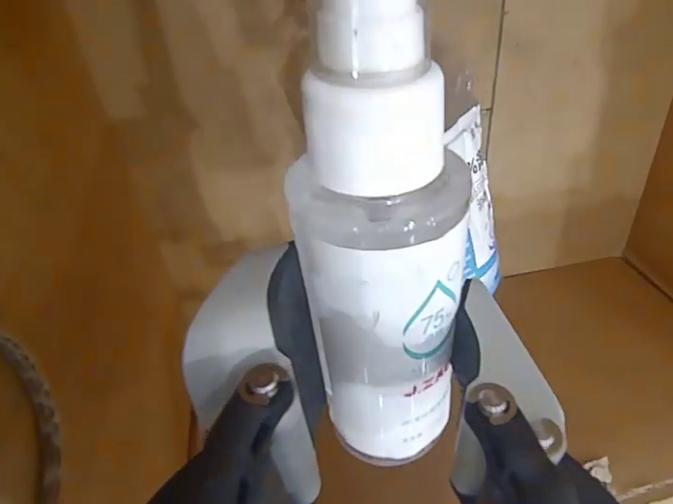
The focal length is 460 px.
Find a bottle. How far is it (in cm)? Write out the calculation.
Pixel: (378, 198)
Opposite edges: (285, 182), (449, 151)
Size in the image = √((449 − 285)² + (182 − 151)²) = 167 px
Physical size ≈ 3.7 cm
Distance = focal length × physical size / size in the image = 460 × 3.7 / 167 = 10.2 cm
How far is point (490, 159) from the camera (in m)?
0.248
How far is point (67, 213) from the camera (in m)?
0.136
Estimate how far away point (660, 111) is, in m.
0.256
